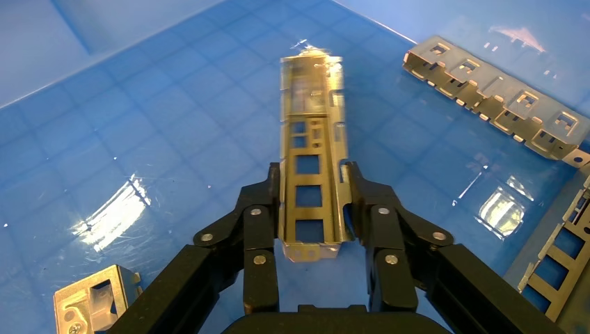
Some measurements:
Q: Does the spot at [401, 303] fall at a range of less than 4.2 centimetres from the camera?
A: no
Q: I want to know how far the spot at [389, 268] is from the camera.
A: 9.1 centimetres
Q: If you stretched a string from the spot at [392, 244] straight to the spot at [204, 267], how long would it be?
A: 6.2 centimetres
